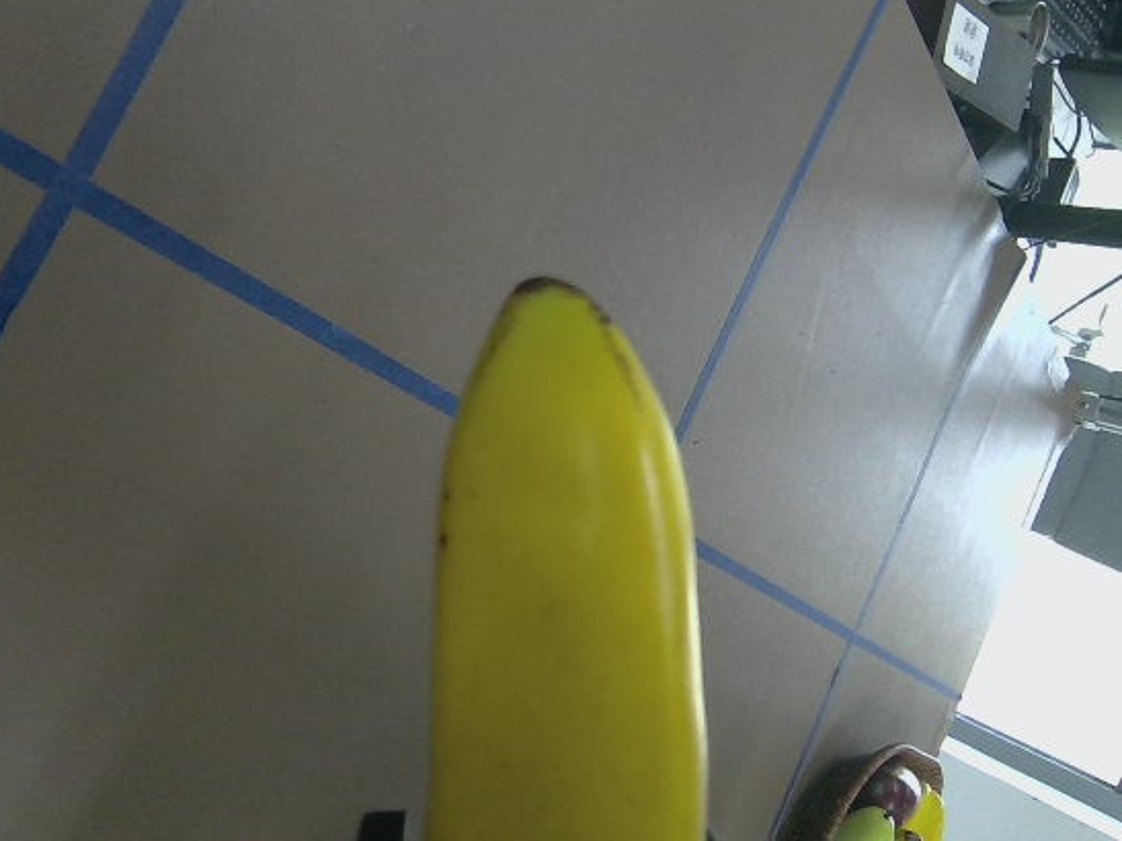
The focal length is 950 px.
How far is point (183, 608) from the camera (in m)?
0.379
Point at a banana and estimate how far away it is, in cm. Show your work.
Pixel: (569, 737)
Endpoints: (439, 559), (694, 559)
Size in pixels = 694 − 439 = 255 px
Physical size ≈ 3.6 cm
Distance from the camera = focal length × physical size / size in pixels = 950 × 3.6 / 255 = 13.4 cm
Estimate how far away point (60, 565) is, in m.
0.340
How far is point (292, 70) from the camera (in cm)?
35.6
